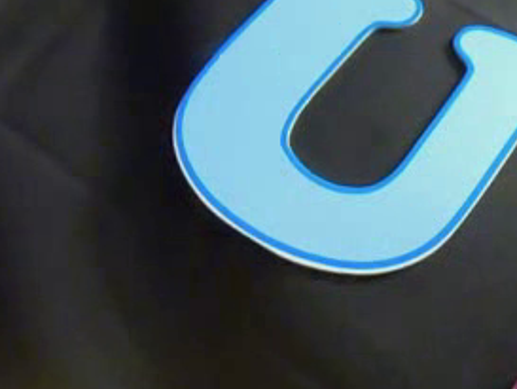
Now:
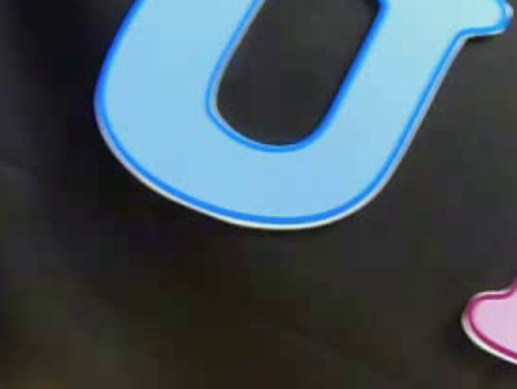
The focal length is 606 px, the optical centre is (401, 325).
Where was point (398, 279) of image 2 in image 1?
[448, 347]
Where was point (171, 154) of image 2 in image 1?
[237, 180]
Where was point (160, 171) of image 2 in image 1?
[222, 195]
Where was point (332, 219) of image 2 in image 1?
[389, 268]
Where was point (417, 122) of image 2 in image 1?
[488, 187]
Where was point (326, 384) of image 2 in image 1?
out of view
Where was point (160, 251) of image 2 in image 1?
[199, 281]
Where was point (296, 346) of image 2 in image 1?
out of view
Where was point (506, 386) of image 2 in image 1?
out of view
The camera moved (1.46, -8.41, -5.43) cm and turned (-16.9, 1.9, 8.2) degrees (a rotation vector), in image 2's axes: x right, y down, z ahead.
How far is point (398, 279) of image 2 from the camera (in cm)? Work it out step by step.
Same point in image 1: (448, 347)
Lens distortion: too large to triangulate
Estimated depth ~ 53.7 cm
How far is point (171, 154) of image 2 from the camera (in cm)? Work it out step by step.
Same point in image 1: (237, 180)
Lens distortion: too large to triangulate
Estimated depth ~ 49.0 cm
